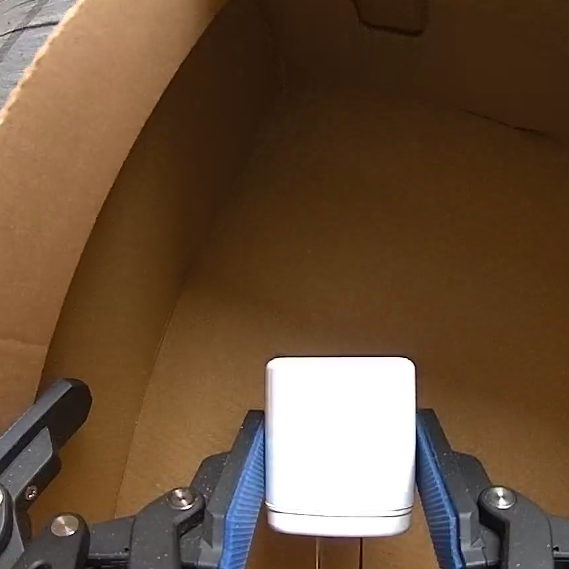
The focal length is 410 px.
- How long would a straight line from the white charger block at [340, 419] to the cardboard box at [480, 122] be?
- 133 mm
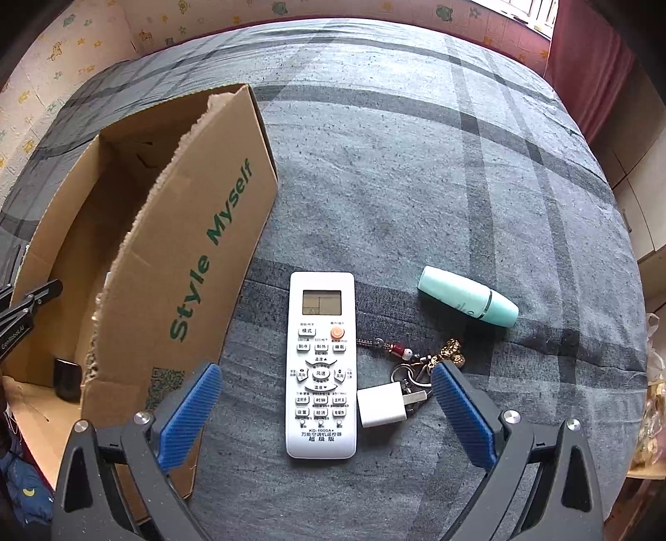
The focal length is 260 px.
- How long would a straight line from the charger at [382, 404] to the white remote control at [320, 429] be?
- 43 mm
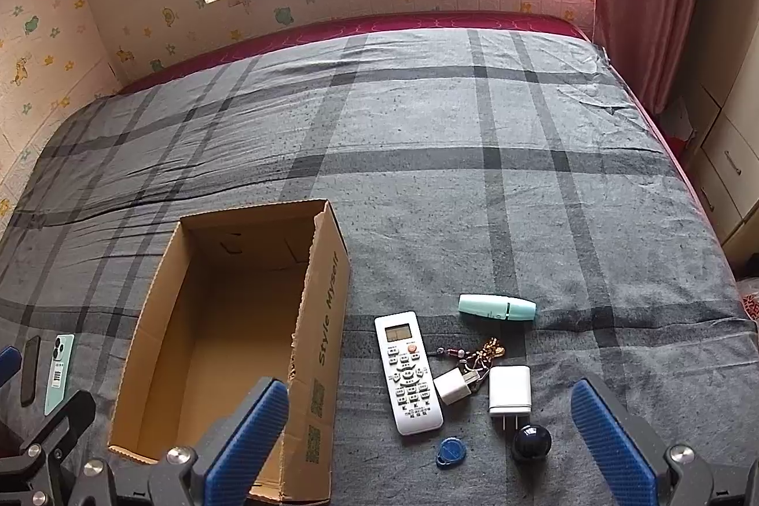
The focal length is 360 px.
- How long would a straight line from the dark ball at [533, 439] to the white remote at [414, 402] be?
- 123 mm
